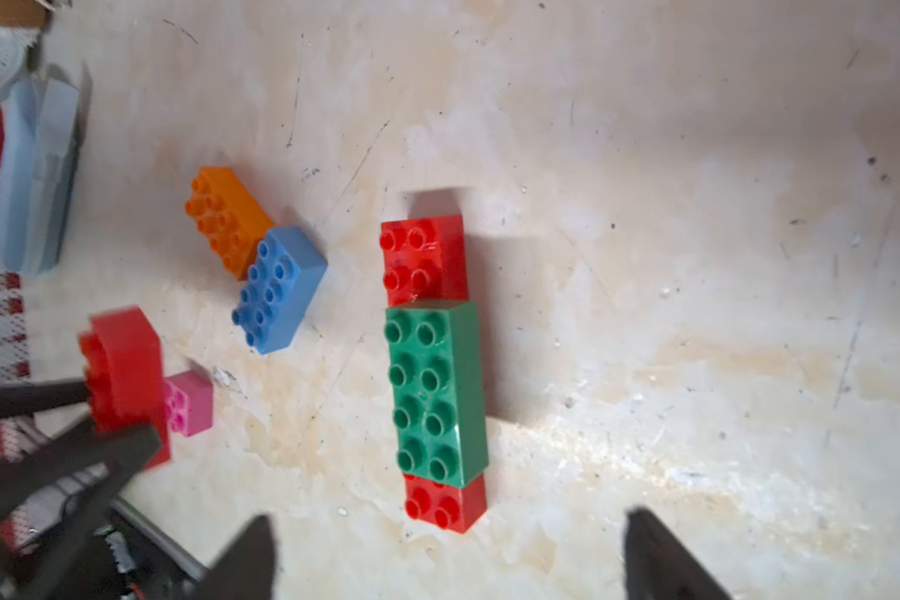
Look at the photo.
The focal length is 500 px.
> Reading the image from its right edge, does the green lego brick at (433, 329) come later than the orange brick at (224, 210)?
No.
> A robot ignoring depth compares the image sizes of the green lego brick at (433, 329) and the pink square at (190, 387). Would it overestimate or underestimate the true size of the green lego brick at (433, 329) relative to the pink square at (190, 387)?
Overestimate.
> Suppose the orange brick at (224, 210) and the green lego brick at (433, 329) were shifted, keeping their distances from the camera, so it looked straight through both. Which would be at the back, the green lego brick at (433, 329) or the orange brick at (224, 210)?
The orange brick.
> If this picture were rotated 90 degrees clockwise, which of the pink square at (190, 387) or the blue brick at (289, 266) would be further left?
The pink square.
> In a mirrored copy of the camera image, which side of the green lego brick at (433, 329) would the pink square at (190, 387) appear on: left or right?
Right.
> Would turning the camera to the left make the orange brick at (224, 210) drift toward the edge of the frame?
No.
